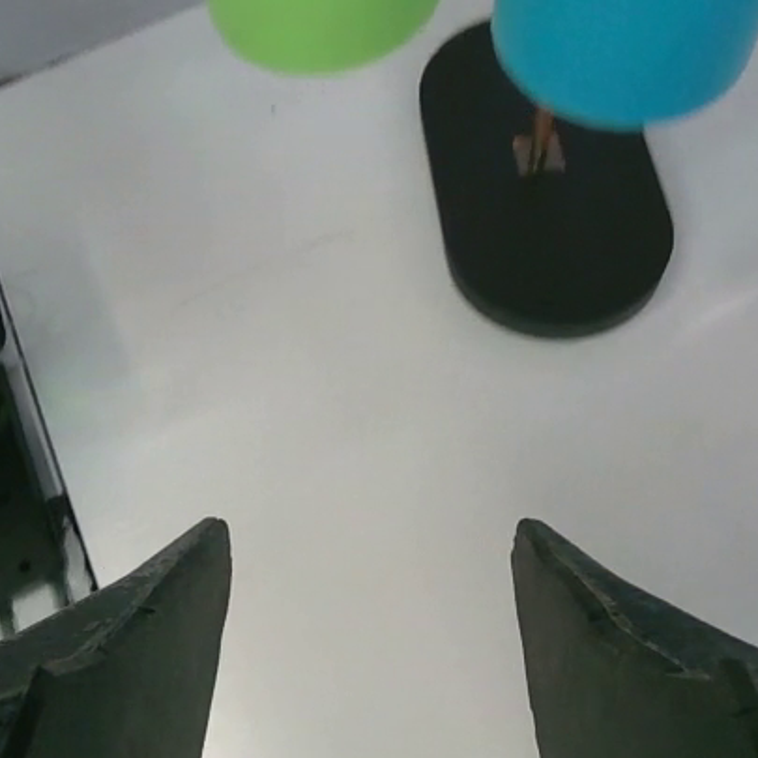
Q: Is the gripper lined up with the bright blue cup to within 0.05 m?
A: no
